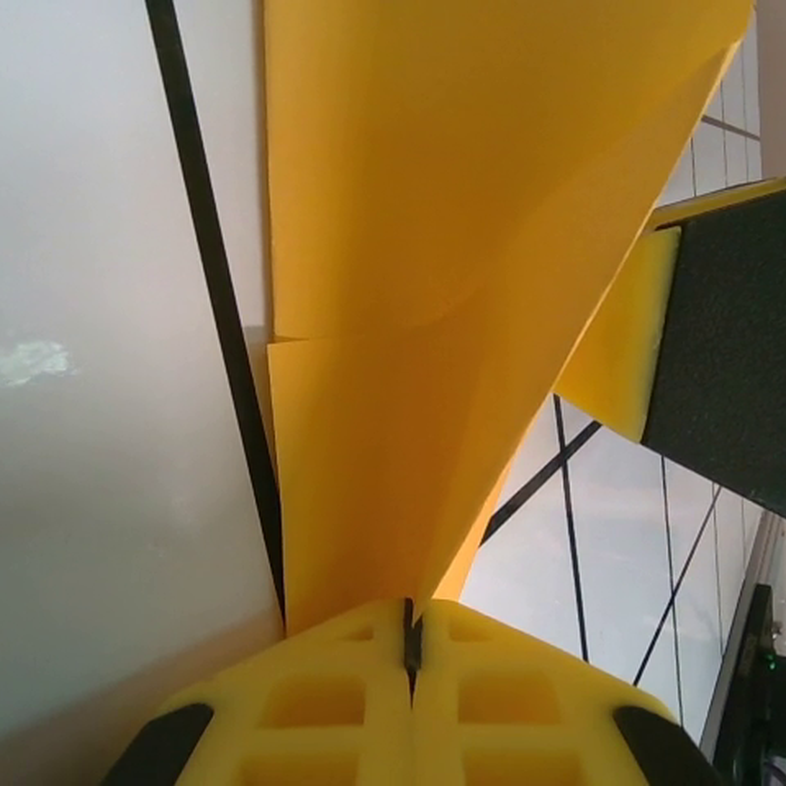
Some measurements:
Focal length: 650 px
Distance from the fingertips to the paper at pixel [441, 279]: 5.1 cm.
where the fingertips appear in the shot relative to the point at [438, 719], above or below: Above.
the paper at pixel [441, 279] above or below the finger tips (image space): Above.
